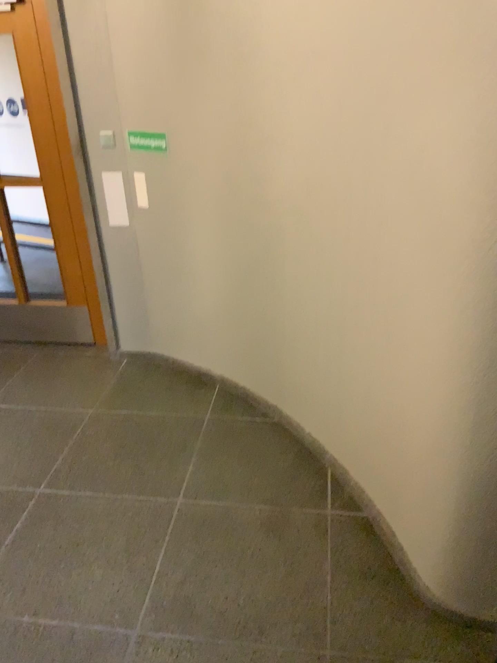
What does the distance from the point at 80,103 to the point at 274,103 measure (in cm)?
138

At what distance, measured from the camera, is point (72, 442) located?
3121 mm

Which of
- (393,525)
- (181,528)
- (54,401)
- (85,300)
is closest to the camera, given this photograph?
(393,525)

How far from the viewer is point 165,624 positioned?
2.12 meters

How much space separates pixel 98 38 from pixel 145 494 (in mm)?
2460

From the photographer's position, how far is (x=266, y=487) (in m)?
2.75

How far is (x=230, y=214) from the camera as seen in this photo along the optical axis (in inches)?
117

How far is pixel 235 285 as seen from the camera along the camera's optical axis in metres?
3.14

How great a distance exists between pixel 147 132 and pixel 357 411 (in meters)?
1.95

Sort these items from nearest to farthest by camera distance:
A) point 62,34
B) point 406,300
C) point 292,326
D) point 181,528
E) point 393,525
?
point 406,300
point 393,525
point 181,528
point 292,326
point 62,34

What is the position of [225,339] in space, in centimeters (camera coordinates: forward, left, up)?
(340, 14, -9)

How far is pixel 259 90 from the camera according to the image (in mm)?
2525

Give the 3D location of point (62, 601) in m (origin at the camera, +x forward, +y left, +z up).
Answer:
(2.22, 0.75, -1.12)

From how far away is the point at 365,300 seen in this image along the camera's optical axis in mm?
2246

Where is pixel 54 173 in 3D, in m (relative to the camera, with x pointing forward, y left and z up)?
(3.59, 1.26, 0.99)

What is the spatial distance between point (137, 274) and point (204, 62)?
1.43 meters

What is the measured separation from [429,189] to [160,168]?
75.0 inches

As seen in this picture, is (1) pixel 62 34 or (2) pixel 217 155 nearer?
(2) pixel 217 155

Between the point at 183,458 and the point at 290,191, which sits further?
the point at 183,458

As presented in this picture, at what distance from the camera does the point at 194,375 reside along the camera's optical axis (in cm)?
370

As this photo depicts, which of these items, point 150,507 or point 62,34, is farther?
point 62,34

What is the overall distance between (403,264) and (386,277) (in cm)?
14

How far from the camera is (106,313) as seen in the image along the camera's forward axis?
3.81 metres
